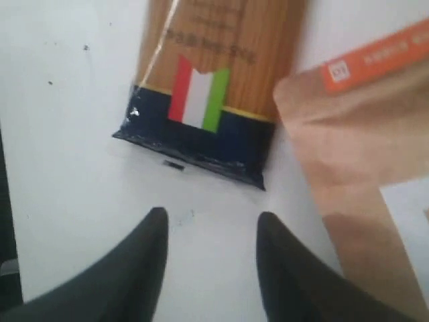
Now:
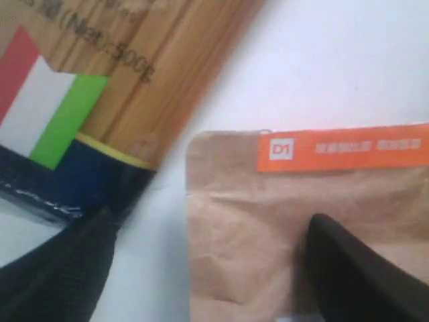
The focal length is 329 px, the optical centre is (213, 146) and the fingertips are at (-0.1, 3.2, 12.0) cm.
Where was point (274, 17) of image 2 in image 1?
out of view
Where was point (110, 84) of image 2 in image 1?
[232, 72]
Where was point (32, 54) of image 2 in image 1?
[189, 68]
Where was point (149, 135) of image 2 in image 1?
[263, 97]
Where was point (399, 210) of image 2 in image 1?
out of view
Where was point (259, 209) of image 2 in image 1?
[340, 120]
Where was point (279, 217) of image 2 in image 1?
[357, 121]
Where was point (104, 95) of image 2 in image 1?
[231, 79]
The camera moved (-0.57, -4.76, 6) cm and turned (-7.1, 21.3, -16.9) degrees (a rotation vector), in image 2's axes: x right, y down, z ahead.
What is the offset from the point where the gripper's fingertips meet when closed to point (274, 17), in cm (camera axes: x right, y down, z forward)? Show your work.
Match in image 1: out of view, so can't triangulate
Depth ≈ 12.9 cm
Right of the camera = (x − centre x) × depth / focal length = (274 − 213) × 12.9 / 329 = 2.4 cm
Down from the camera = (y − centre y) × depth / focal length = (17 − 146) × 12.9 / 329 = -5.1 cm
Offset = (right, down, depth) − fingertips = (2.4, -5.1, 12.9) − (-0.1, 3.2, 12.0) = (2.5, -8.3, 0.9) cm
Would closing now pinch that exact spot? no
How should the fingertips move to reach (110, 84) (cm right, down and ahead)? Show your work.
Match in image 1: (232, 72)
Lens distortion: small
Corrected for the turn = (232, 72) rotated by (7.1, -21.3, 16.9) degrees = (136, 15)
Shift in y = 15 − 84 = -69 px
Pixels from centre = 15 − 146 = -131 px
Depth = (focal length × move down − pixels from centre × move ahead) / shift = (329 × (-4.76) − (-131) × 6) / (-69) = (-1566.04 − (-786)) / (-69) = -780.04 / (-69) = 11.3 cm
Right of the camera = (x − centre x) × depth / focal length = (110 − 213) × 11.3 / 329 = -3.5 cm
Down from the camera = (y − centre y) × depth / focal length = (84 − 146) × 11.3 / 329 = -2.1 cm
Offset = (right, down, depth) − fingertips = (-3.5, -2.1, 11.3) − (-0.1, 3.2, 12.0) = (-3.4, -5.3, -0.7) cm
Would closing now pinch that exact spot? no
